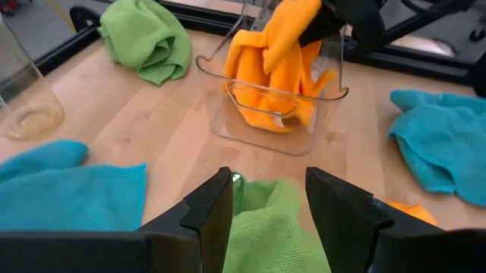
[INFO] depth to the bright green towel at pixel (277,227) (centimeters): 17
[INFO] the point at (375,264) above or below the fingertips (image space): below
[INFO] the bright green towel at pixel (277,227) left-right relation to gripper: right
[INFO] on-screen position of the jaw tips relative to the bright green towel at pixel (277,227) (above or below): above
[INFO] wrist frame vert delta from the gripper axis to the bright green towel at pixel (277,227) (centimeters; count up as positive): -6
